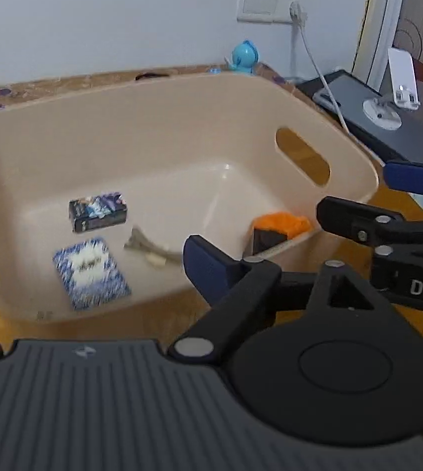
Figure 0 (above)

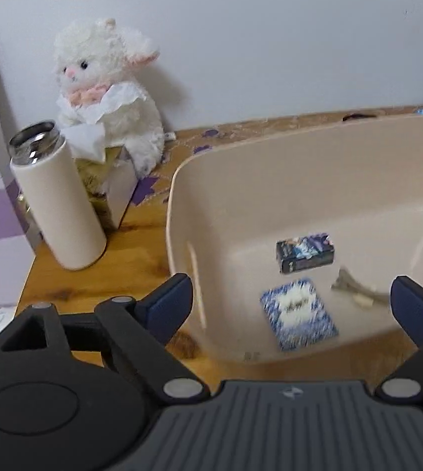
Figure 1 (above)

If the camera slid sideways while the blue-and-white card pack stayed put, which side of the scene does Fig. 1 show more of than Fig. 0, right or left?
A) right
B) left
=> B
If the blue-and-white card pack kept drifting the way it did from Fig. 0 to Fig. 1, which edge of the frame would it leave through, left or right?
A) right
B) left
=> A
